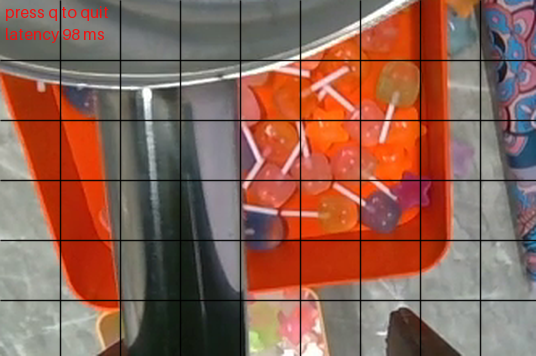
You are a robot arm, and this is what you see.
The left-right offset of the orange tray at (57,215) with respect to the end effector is 11.3 cm to the left.
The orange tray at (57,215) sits 29.3 cm from the camera.
